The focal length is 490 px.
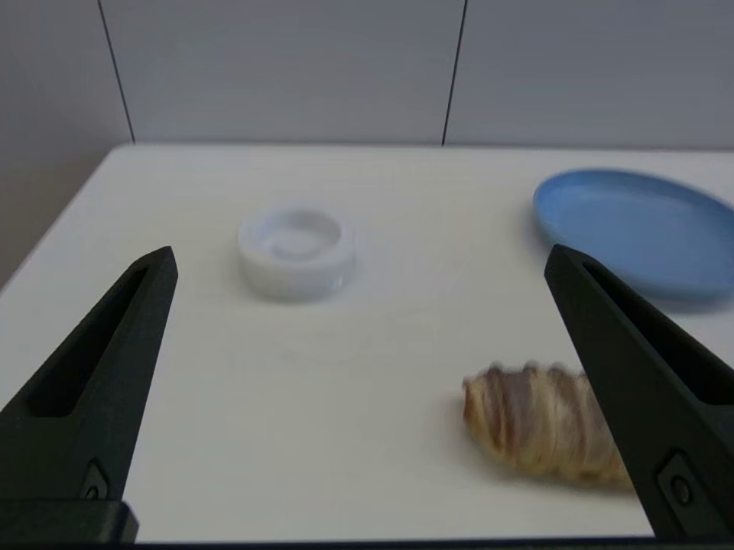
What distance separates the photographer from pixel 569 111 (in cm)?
62.8

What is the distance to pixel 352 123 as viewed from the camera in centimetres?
62.0

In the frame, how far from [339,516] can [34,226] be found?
2.172ft

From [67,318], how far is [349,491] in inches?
10.33

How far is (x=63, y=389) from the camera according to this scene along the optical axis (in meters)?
0.08

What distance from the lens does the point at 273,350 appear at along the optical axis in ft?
1.19

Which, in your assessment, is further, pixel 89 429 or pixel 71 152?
pixel 71 152

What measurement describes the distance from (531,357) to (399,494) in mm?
150

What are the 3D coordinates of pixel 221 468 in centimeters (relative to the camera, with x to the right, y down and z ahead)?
(-8.8, 11.6, 28.8)

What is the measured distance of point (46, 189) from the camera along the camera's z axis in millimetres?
651

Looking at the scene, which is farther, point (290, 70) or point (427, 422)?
point (290, 70)

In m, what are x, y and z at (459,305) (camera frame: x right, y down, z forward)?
(0.075, 0.025, 0.411)

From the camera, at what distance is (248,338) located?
37.0 cm

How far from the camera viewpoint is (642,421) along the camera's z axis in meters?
0.09

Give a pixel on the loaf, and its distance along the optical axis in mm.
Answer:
[534, 421], 282 mm

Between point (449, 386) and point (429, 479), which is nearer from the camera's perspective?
point (429, 479)

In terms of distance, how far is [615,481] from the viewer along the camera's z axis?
295 mm

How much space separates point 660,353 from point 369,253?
373mm
